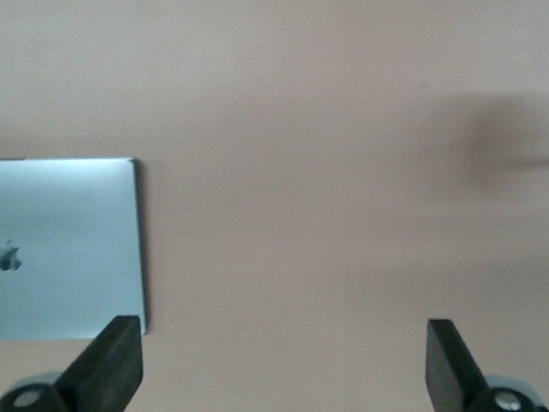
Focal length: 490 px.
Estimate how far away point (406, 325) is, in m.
0.582
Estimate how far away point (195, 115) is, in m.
0.551
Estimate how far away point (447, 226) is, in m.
0.571
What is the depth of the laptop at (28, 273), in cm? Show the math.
True size ≈ 21.0 cm
Opposite edges: (26, 159), (30, 338)
Size in pixels = √((30 - 26)² + (338 - 159)²) = 179 px
Distance = focal length · true size / size in pixels = 490 · 21.0 / 179 = 57.5 cm
